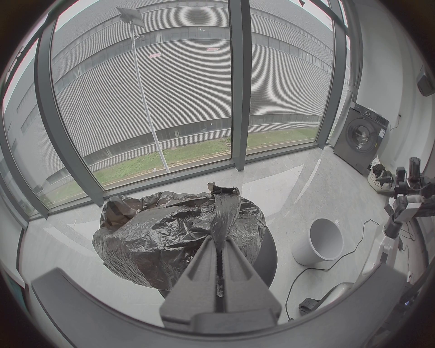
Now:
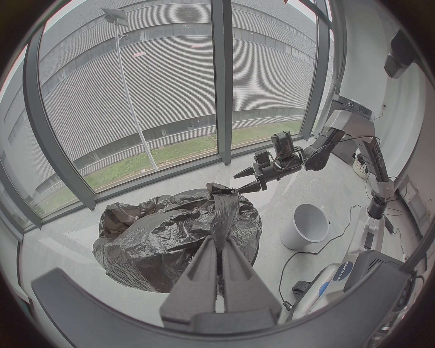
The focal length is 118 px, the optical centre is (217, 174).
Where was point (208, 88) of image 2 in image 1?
[223, 91]
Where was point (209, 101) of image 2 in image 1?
[224, 104]
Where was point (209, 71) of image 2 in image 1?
[225, 75]
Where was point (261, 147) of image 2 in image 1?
[276, 154]
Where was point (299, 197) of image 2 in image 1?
[314, 209]
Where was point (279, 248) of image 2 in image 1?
[289, 263]
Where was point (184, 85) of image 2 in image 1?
[200, 86]
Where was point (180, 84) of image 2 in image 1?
[196, 86]
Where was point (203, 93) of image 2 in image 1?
[218, 96]
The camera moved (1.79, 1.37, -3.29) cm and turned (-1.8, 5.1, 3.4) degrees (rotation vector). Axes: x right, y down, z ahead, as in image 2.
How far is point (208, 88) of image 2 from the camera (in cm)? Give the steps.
Match in image 1: (223, 91)
Lens distortion: too large to triangulate
Depth by eye ≈ 76.6 cm
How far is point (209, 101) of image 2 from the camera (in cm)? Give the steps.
Match in image 1: (224, 104)
Lens distortion: too large to triangulate
Depth by eye ≈ 83.0 cm
